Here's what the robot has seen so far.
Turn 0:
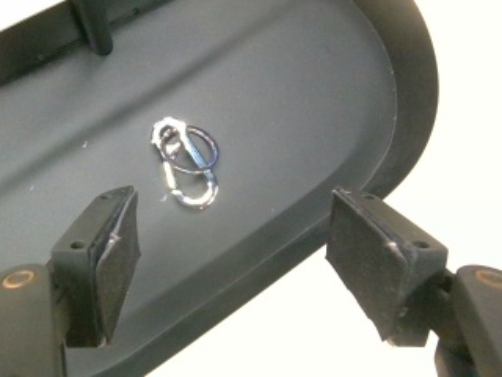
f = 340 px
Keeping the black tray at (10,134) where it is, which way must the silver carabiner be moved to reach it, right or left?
left
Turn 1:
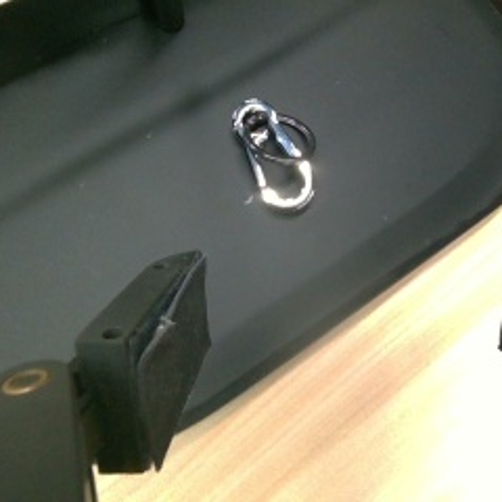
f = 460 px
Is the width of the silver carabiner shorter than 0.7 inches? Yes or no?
no
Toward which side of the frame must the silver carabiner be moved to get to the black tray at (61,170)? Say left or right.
left
